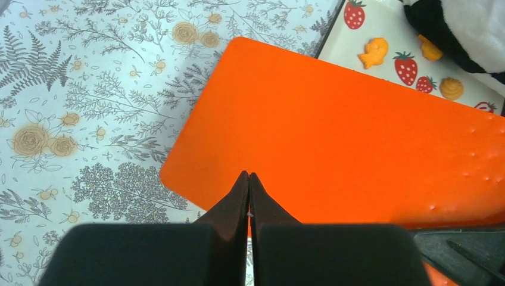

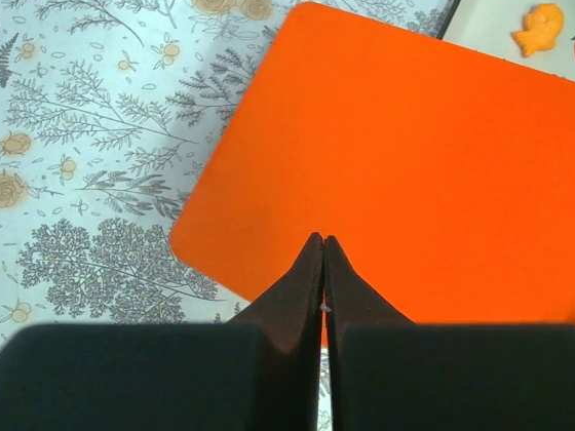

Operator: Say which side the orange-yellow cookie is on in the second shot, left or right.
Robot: right
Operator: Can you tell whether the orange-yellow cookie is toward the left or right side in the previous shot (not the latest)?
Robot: right
